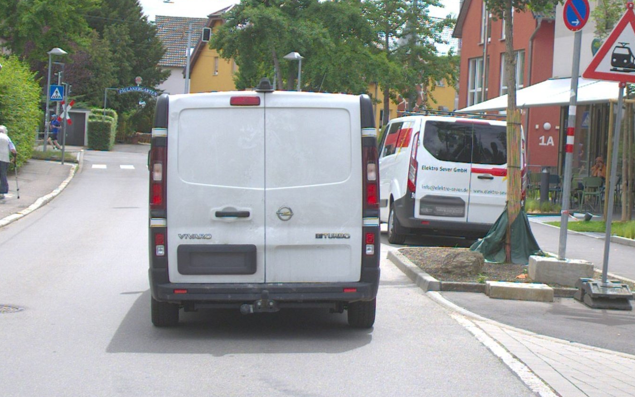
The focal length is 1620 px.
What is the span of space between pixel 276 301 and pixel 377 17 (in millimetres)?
52818

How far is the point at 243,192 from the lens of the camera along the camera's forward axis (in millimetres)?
12287

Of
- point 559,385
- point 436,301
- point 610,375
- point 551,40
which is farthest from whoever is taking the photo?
point 551,40

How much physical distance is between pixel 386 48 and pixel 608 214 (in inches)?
1296

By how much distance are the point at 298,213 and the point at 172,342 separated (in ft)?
4.71

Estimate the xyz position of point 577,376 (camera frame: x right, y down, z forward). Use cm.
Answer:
(180, 122, 1118)

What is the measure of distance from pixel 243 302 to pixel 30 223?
15569 mm

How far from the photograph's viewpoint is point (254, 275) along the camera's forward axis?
1230 centimetres

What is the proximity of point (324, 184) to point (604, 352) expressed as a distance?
2632 mm

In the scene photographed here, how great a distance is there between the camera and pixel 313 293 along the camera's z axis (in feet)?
40.3

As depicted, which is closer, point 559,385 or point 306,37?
point 559,385

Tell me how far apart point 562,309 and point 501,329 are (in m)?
1.79

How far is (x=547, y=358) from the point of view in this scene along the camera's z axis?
39.6ft

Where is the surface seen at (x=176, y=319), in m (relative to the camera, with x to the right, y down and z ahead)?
(-1.12, 0.96, 12.83)

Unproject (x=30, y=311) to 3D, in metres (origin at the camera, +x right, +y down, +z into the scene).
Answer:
(-2.55, 1.00, 14.39)

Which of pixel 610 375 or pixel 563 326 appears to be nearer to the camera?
pixel 610 375

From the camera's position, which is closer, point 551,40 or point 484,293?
point 484,293

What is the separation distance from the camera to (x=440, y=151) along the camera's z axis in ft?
77.1

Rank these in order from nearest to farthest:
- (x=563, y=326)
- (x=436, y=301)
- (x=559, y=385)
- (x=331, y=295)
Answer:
(x=559, y=385)
(x=331, y=295)
(x=563, y=326)
(x=436, y=301)

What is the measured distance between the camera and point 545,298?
51.7ft

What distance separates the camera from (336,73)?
209ft

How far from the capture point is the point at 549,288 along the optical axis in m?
16.1

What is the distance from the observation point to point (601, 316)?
15.1 metres
